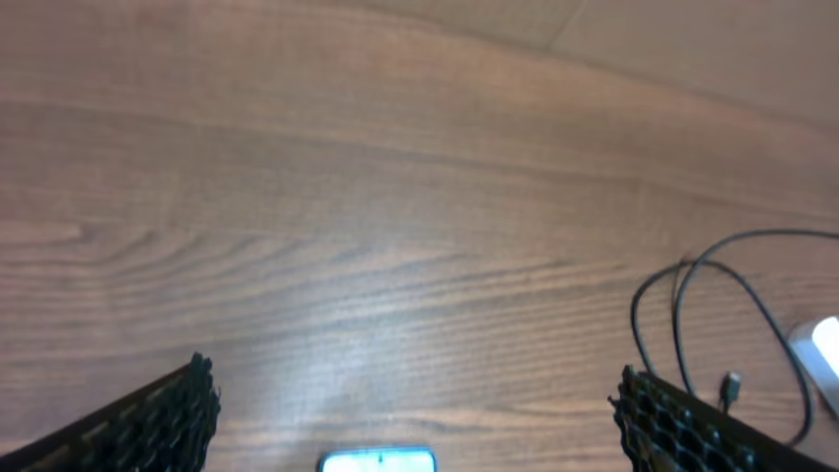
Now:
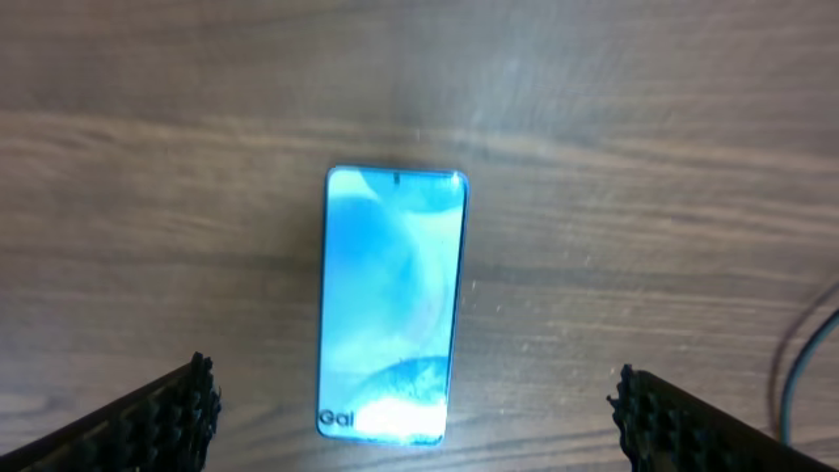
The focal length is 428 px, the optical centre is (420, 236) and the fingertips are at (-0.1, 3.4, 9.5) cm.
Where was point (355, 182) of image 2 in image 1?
[348, 465]
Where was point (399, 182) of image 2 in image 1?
[382, 462]
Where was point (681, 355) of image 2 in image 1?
out of view
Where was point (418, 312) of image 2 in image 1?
out of view
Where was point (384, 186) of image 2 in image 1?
[371, 465]
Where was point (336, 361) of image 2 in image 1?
out of view
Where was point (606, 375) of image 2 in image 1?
out of view
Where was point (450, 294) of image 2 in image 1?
out of view
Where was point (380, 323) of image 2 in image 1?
out of view
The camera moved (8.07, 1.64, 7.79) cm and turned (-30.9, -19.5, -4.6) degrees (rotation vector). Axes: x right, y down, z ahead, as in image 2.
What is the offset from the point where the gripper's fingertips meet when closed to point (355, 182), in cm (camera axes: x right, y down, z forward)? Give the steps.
Same point in image 1: (348, 465)
Lens distortion: small
Without the rotation = (348, 465) rotated by (30.9, 19.5, 4.6) degrees = (491, 214)
Parallax in x = 491 - 355 = 136 px
Pixels from centre = 491 - 420 = 71 px
Depth = (focal length × move right - pixels from centre × move ahead) / parallax = (428 × 8.07 - 71 × 7.79) / 136 = (3453.96 - 553.09) / 136 = 2900.87 / 136 = 21.3 cm
Right of the camera = (x - centre x) × depth / focal length = (355 - 420) × 21.3 / 428 = -3.2 cm
Down from the camera = (y - centre y) × depth / focal length = (182 - 236) × 21.3 / 428 = -2.7 cm
Offset = (right, down, depth) - fingertips = (-3.2, -2.7, 21.3) - (-0.1, 3.4, 9.5) = (-3.1, -6.1, 11.8) cm
Would closing now pinch that exact spot? no
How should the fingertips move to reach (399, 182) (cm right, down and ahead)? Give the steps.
Same point in image 1: (382, 462)
Lens distortion: small
Without the rotation = (382, 462) rotated by (30.9, 19.5, 4.6) degrees = (522, 216)
Parallax in x = 522 - 399 = 123 px
Pixels from centre = 522 - 420 = 102 px
Depth = (focal length × move right - pixels from centre × move ahead) / parallax = (428 × 8.07 - 102 × 7.79) / 123 = (3453.96 - 794.58) / 123 = 2659.38 / 123 = 21.6 cm
Right of the camera = (x - centre x) × depth / focal length = (399 - 420) × 21.6 / 428 = -1.1 cm
Down from the camera = (y - centre y) × depth / focal length = (182 - 236) × 21.6 / 428 = -2.7 cm
Offset = (right, down, depth) - fingertips = (-1.1, -2.7, 21.6) - (-0.1, 3.4, 9.5) = (-1.0, -6.1, 12.1) cm
Would closing now pinch that exact spot? no
